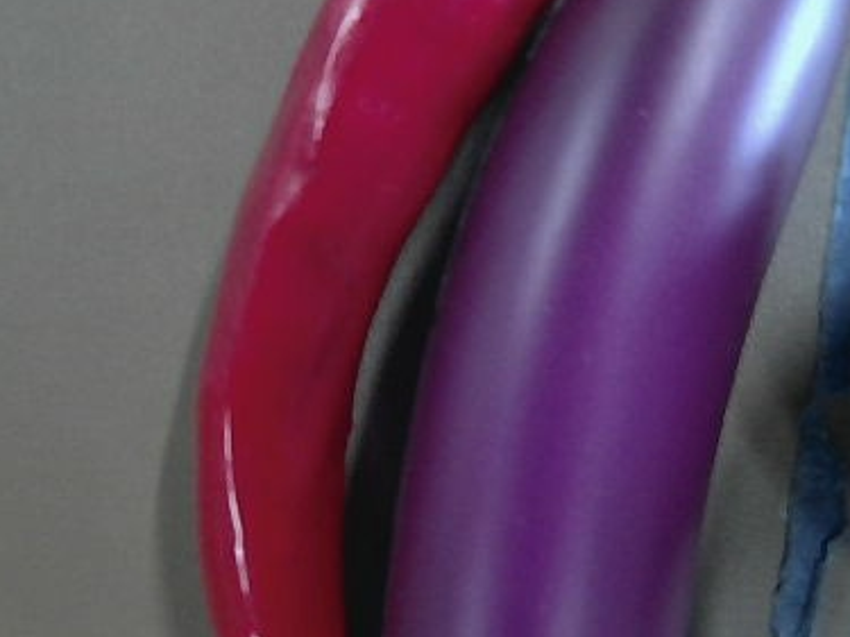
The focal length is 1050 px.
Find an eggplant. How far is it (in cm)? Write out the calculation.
Pixel: (651, 150)
Edges: (421, 376), (714, 447)
Size in the image = sqrt((714 - 421)^2 + (447 - 376)^2) = 301 px
True size: about 4.0 cm
Distance from the camera = focal length * true size / size in the image = 1050 * 4.0 / 301 = 14.0 cm
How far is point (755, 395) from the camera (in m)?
0.169
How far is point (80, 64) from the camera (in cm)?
17.3
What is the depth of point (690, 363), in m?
0.136
